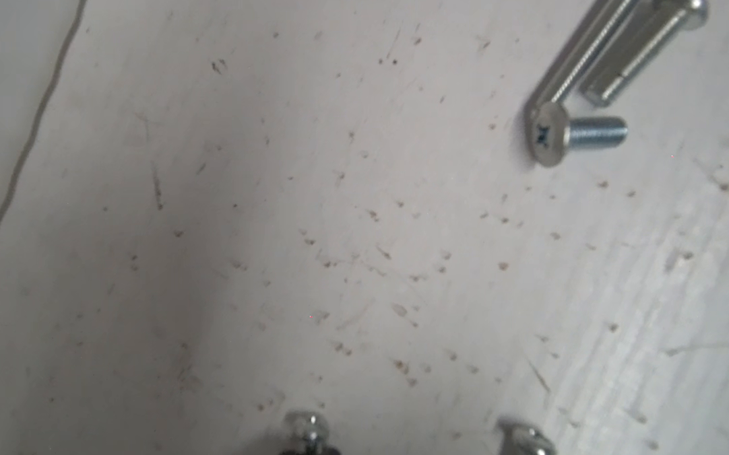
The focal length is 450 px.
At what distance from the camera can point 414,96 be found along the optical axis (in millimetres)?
104

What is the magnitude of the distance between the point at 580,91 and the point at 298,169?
0.062 meters

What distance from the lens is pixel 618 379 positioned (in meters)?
0.098

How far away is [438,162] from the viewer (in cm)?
10.3

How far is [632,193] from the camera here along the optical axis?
0.099 m

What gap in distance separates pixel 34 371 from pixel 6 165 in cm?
5.0

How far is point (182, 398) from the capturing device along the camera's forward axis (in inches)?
4.13

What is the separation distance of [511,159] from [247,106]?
6.2 cm

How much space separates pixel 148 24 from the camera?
0.111m

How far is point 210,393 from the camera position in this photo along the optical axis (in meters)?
0.104

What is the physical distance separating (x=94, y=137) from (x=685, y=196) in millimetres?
135

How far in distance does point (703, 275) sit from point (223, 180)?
0.102 meters

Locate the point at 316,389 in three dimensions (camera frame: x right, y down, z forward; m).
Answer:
(-0.011, 0.034, 0.102)

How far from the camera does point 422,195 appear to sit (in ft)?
0.336

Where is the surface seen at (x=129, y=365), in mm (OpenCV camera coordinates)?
(-58, 32, 107)

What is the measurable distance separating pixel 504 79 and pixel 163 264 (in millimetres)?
89

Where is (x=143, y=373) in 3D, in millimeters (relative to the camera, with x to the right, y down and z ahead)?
(-54, 33, 106)

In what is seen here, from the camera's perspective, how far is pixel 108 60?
111 mm
